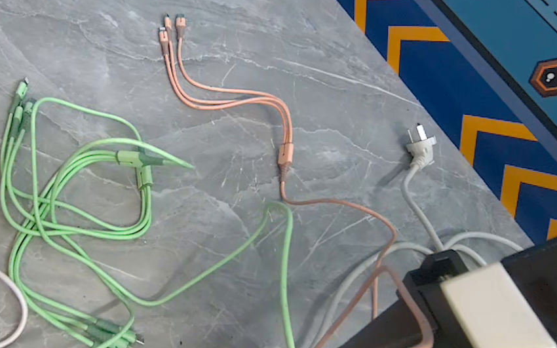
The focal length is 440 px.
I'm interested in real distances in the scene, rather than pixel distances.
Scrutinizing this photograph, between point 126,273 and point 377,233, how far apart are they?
282mm

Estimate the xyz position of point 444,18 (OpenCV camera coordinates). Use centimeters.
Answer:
(22.0, -20.6, 70.9)

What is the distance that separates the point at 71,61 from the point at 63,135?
0.279ft

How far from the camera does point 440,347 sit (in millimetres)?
240

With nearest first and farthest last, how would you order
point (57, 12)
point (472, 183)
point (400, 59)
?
1. point (57, 12)
2. point (472, 183)
3. point (400, 59)

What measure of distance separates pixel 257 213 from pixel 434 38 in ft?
1.412

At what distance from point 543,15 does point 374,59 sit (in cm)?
18.8

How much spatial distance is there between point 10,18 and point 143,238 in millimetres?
248

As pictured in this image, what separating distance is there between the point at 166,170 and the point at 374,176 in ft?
0.852

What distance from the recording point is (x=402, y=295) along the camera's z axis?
0.837ft

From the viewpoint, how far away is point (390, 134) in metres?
0.615

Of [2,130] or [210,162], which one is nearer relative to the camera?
[2,130]

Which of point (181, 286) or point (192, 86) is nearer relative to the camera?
point (181, 286)

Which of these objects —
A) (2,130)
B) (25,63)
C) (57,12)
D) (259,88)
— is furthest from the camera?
(259,88)

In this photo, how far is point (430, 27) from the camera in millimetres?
724

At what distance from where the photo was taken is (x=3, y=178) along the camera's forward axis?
0.305 m

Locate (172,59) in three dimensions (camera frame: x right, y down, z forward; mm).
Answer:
(-119, -119, 473)

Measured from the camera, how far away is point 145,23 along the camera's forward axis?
0.482m

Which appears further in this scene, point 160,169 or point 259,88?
point 259,88

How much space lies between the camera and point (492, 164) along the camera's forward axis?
0.729m

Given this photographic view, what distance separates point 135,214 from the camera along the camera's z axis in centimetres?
36.6

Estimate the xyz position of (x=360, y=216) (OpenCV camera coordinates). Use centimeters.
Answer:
(7.9, 4.3, 51.3)

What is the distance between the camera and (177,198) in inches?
15.61
